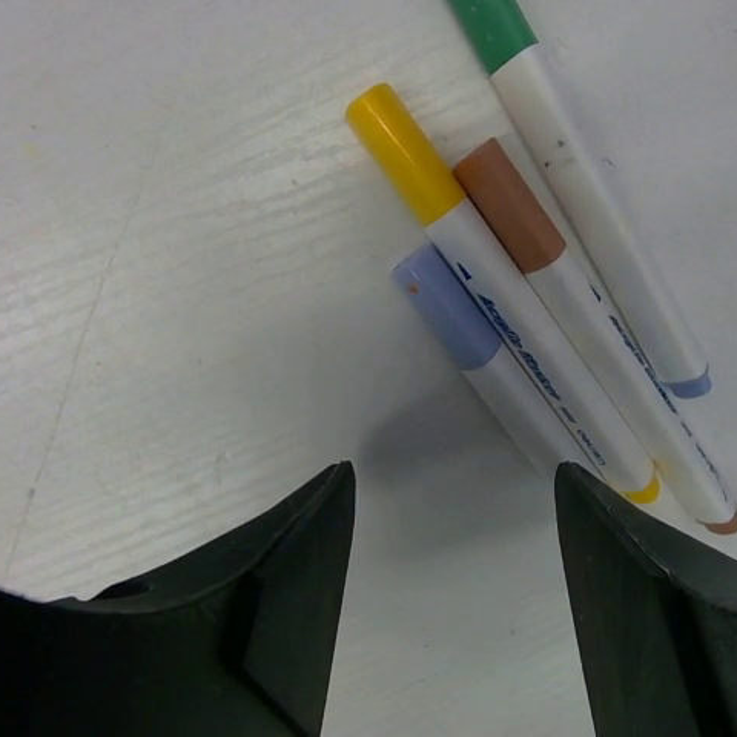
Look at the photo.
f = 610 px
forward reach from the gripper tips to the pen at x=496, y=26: 5.8cm.
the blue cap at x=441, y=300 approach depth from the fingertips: 2.3cm.
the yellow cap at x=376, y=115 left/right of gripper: Left.
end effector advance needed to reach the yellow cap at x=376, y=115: 4.5cm.
